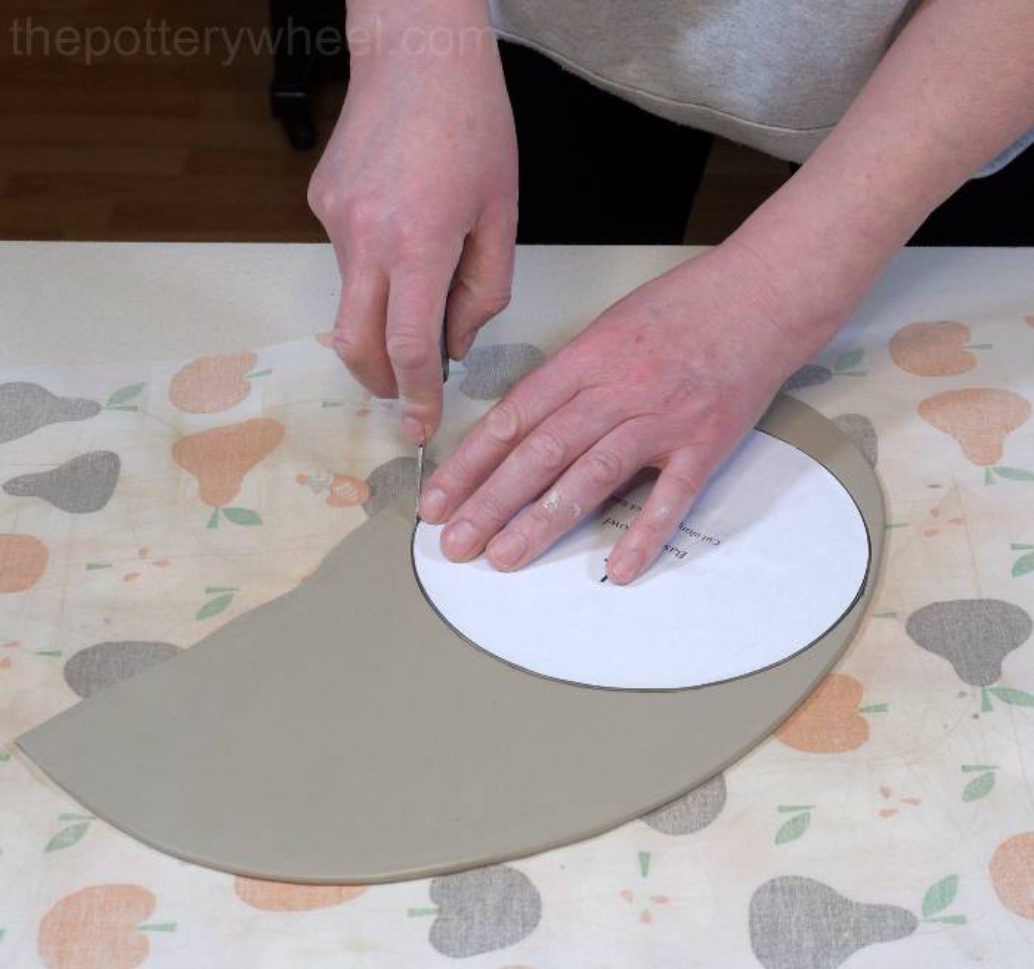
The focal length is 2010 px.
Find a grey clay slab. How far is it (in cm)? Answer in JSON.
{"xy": [408, 723], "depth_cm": 76.5}
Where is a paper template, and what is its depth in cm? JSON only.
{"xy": [693, 590], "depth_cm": 82.1}
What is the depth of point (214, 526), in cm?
85.6
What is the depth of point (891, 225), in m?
0.88
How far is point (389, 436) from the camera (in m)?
0.91
